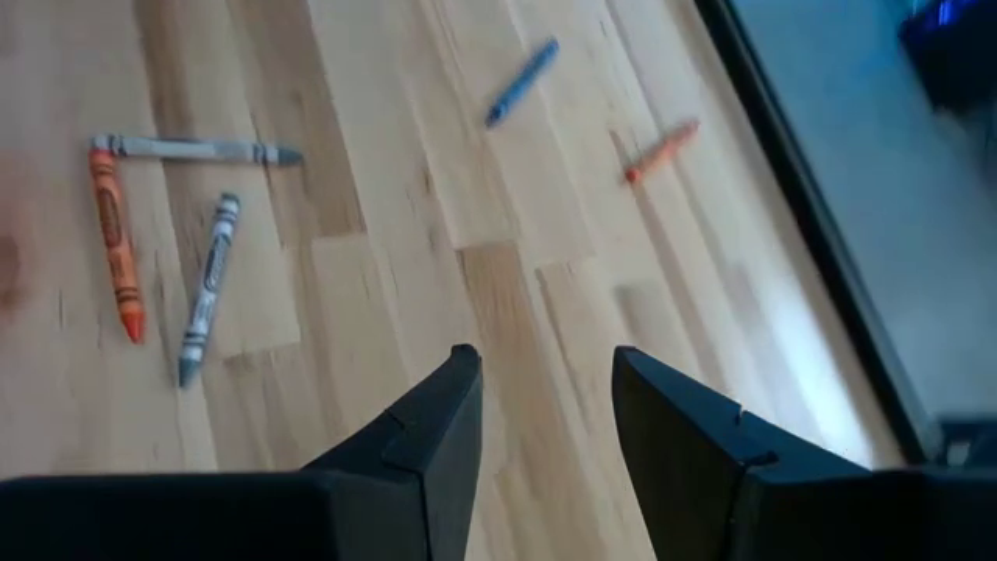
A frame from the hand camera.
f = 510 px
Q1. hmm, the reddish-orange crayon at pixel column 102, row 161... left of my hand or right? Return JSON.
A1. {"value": "left"}

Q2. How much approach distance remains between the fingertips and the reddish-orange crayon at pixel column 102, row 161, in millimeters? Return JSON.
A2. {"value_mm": 137}

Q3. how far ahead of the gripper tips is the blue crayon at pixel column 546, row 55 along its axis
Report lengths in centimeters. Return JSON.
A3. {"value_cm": 28.8}

